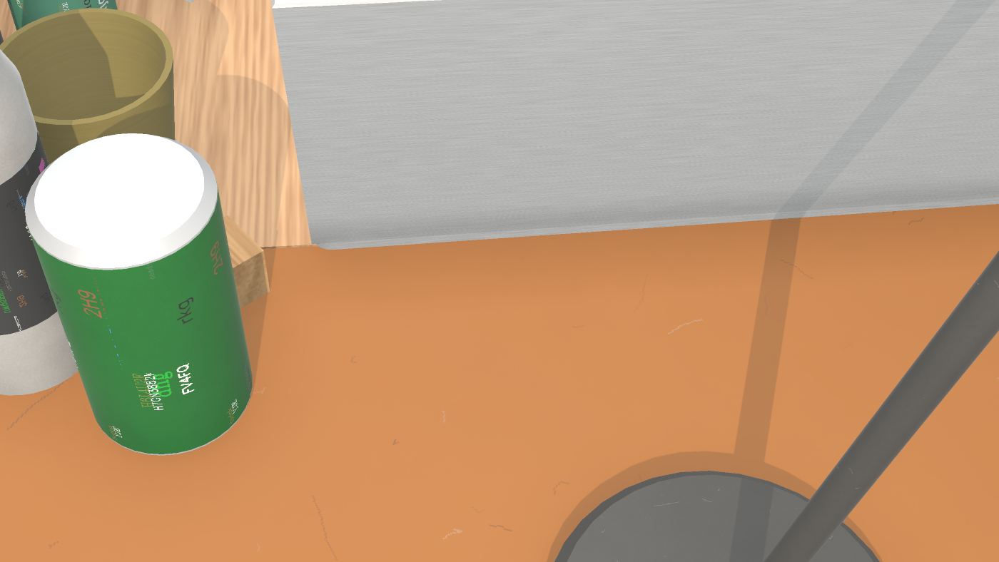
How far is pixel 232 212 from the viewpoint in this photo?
60.9cm

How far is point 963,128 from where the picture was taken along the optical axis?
0.534 meters

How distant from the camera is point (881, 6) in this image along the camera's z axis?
42.4cm

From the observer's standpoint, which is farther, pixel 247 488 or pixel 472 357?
pixel 472 357

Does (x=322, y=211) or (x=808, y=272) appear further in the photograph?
(x=808, y=272)

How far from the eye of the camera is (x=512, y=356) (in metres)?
0.561

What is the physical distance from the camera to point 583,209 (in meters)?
0.580

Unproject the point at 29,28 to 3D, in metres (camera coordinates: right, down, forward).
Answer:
(-0.205, -0.110, 0.560)

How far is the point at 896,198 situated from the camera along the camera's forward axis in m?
0.610

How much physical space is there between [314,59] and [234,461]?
183 millimetres

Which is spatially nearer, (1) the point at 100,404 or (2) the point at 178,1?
(1) the point at 100,404

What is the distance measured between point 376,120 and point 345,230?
115mm

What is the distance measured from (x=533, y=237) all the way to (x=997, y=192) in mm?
225

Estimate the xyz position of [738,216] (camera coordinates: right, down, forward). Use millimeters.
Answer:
(114, -31, 612)

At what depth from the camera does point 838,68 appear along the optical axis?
46.6cm

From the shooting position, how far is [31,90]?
572 mm

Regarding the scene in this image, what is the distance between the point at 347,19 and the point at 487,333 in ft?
0.672
